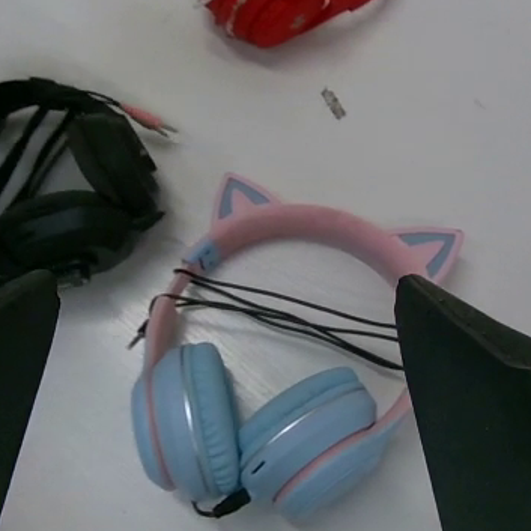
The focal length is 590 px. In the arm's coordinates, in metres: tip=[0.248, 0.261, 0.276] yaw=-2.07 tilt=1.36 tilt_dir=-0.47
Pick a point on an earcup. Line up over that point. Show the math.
Earcup: pixel (328, 406)
Where the gripper would land: (272, 409)
Offset right in the image ≈ 0.030 m
Offset up in the image ≈ 0.002 m
Image right, in the arm's axes = (cos(yaw), sin(yaw)) = (cos(-2.07), sin(-2.07)) = (-0.479, -0.878)
Image up, in the arm's axes = (-sin(yaw), cos(yaw)) = (0.878, -0.479)
Move = offset right · image right + offset up · image up = 0.030 · (-0.479, -0.878) + 0.002 · (0.878, -0.479) = (-0.013, -0.027) m
New position = tip + move = (0.248, 0.261) + (-0.013, -0.027) = (0.235, 0.234) m
Distance to move = √((-0.013)² + (-0.027)²) = 0.030 m
Lined up already (within 0.02 m)? 0.030 ≥ 0.02, so no
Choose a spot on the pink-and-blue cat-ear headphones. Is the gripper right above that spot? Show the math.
Pink-and-blue cat-ear headphones: pixel (312, 444)
Where the gripper would land: (272, 409)
Offset right in the image ≈ 0.020 m
Offset up in the image ≈ -0.018 m
Image right, in the arm's axes = (cos(yaw), sin(yaw)) = (cos(-2.07), sin(-2.07)) = (-0.479, -0.878)
Image up, in the arm's axes = (-sin(yaw), cos(yaw)) = (0.878, -0.479)
Move = offset right · image right + offset up · image up = 0.020 · (-0.479, -0.878) + (-0.018) · (0.878, -0.479) = (-0.025, -0.009) m
New position = tip + move = (0.248, 0.261) + (-0.025, -0.009) = (0.223, 0.252) m
Distance to move = √((-0.025)² + (-0.009)²) = 0.027 m
Lined up (within 0.02 m)? 0.027 ≥ 0.02, so no
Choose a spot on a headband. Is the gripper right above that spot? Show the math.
Headband: pixel (251, 218)
Where the gripper would land: (272, 409)
Offset right in the image ≈ -0.016 m
Offset up in the image ≈ 0.136 m
Image right, in the arm's axes = (cos(yaw), sin(yaw)) = (cos(-2.07), sin(-2.07)) = (-0.479, -0.878)
Image up, in the arm's axes = (-sin(yaw), cos(yaw)) = (0.878, -0.479)
Move = offset right · image right + offset up · image up = -0.016 · (-0.479, -0.878) + 0.136 · (0.878, -0.479) = (0.127, -0.051) m
New position = tip + move = (0.248, 0.261) + (0.127, -0.051) = (0.375, 0.210) m
Distance to move = √(0.127² + (-0.051)²) = 0.137 m
Lined up (within 0.02 m)? 0.137 ≥ 0.02, so no
